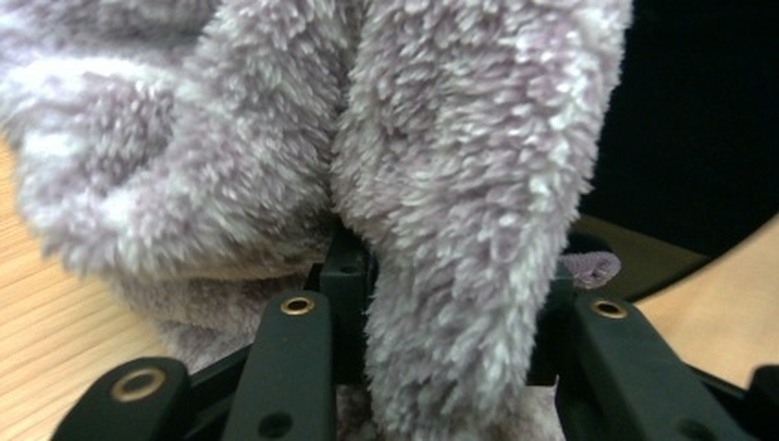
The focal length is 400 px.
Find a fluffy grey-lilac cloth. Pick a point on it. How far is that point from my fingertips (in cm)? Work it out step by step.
Where the fingertips would meet: pixel (423, 247), depth ~ 11.4 cm
Fluffy grey-lilac cloth: pixel (217, 122), depth ~ 7.8 cm
Ahead = object depth - fingertip depth = 7.8 - 11.4 = -3.6 cm
Right of the fingertips ~ -4.3 cm
Down from the fingertips ~ -2.7 cm
Distance = sqrt(ahead**2 + right**2 + down**2) = sqrt((-3.6)**2 + (-4.3)**2 + (-2.7)**2) = 6.2 cm
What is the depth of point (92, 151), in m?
0.080
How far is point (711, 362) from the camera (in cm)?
14.0
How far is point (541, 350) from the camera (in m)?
0.079
